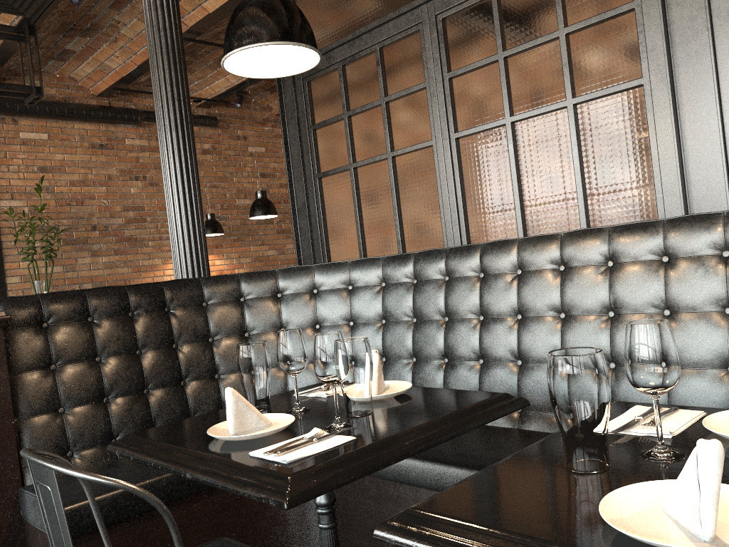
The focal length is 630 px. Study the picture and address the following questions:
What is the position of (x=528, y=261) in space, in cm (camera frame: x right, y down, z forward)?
(62, -4, 240)

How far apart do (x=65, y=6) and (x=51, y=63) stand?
1663mm

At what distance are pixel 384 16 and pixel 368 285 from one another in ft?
4.92

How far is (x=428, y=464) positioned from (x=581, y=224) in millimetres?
1271

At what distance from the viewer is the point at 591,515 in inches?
36.4

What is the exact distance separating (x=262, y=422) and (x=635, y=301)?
1273mm

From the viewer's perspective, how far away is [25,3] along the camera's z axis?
13.2 feet

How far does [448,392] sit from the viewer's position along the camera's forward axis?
74.8 inches

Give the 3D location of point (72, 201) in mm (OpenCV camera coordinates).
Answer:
(-3223, -799, 6980)

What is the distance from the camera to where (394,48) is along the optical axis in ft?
11.2

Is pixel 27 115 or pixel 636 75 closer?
pixel 636 75

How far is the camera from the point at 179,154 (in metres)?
3.51

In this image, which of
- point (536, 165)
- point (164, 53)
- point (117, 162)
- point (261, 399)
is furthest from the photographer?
point (117, 162)

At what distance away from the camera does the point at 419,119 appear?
3.32m

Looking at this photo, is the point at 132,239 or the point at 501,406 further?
the point at 132,239

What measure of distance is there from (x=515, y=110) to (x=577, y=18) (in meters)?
0.46

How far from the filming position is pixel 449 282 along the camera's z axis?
8.79 feet

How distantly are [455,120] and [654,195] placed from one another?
3.48 feet

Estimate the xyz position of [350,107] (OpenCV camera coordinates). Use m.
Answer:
(-0.08, -0.97, 3.69)

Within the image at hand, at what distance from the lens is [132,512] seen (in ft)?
7.12

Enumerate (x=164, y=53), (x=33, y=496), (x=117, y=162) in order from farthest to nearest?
(x=117, y=162) > (x=164, y=53) > (x=33, y=496)

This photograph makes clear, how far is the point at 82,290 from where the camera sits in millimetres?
2693

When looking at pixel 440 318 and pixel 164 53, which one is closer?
pixel 440 318
